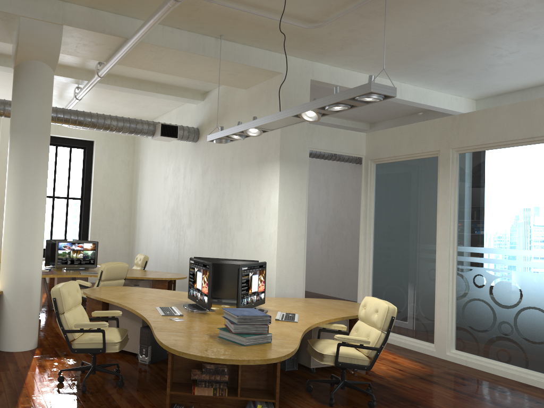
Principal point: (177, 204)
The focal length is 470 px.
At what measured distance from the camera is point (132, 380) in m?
5.04

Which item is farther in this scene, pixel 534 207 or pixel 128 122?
pixel 128 122

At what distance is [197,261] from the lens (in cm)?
546

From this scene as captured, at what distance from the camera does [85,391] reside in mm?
4583

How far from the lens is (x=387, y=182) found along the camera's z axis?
770 cm

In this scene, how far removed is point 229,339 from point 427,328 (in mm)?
4436

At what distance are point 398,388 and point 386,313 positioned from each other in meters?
1.23

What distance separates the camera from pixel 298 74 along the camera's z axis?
24.6ft

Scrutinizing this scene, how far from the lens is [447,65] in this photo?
7.54 meters

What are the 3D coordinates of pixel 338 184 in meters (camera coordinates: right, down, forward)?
(4.30, -0.53, 12.61)

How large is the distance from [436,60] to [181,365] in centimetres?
636

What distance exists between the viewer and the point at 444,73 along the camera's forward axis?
7.88 meters

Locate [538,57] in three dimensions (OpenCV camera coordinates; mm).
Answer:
(5369, -2188, 7016)

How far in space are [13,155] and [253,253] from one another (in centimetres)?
406

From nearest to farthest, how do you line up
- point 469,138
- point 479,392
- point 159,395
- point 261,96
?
1. point 159,395
2. point 479,392
3. point 469,138
4. point 261,96

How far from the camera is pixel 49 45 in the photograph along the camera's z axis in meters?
5.99

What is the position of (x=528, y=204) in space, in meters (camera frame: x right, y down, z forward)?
(4.29, 0.00, 5.76)

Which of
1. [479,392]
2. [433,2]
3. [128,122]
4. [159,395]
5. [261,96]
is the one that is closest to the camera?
[159,395]

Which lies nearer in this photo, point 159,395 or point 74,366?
point 159,395

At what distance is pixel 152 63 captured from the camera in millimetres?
7223

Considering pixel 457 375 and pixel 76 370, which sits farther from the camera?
pixel 457 375

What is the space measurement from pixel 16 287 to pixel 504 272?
6.17 m

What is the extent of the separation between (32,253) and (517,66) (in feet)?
25.8
